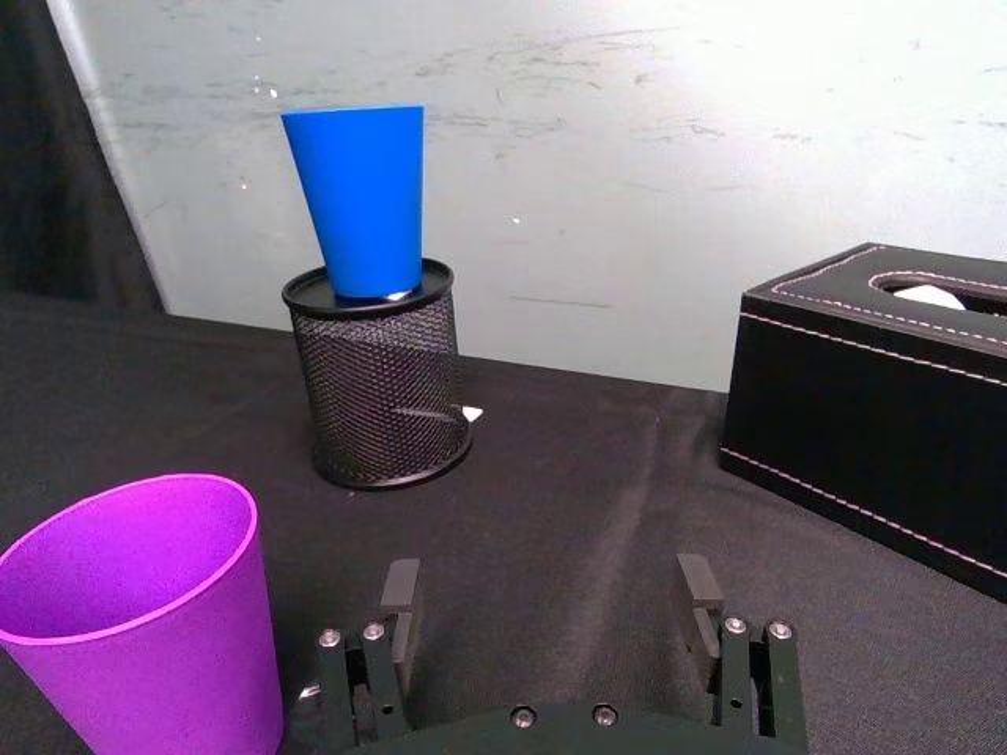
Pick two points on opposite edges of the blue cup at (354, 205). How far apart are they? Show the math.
Physical size: about 5.2 cm
Edges: (308, 208), (423, 202)
Apparent size = sqrt((423 - 308)^2 + (208 - 202)^2) = 115 px
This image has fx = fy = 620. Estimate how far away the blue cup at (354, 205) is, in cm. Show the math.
Depth = focal length * physical size / apparent size = 620 * 5.2 / 115 = 28.0 cm
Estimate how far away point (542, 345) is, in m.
0.75
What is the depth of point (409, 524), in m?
0.29
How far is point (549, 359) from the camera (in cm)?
75.8
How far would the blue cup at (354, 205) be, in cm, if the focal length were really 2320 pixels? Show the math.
Depth = focal length * physical size / apparent size = 2320 * 5.2 / 115 = 104.9 cm
